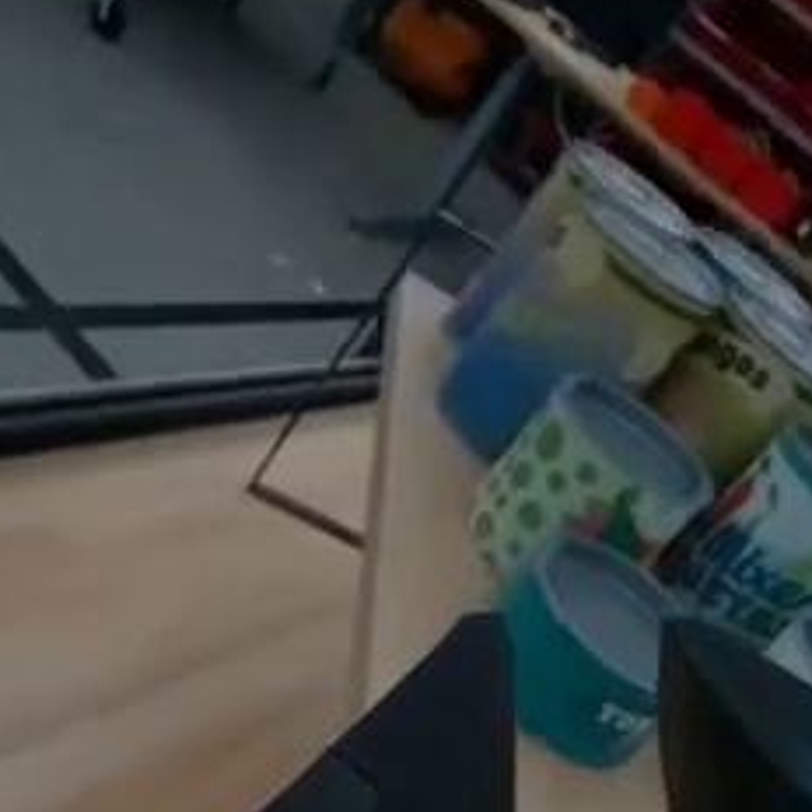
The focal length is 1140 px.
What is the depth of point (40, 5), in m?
3.16
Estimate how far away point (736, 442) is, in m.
0.42
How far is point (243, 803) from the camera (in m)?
0.43
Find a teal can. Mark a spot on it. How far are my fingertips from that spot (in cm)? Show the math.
Where the fingertips would meet: at (602, 679), depth ≈ 11.0 cm
Teal can: at (586, 607), depth ≈ 33.3 cm
Ahead = object depth - fingertip depth = 33.3 - 11.0 = 22.3 cm
Right of the fingertips ≈ 1.6 cm
Down from the fingertips ≈ 1.8 cm
Straight-line distance = √(ahead² + right² + down²) = √(22.3² + 1.6² + 1.8²) = 22.4 cm
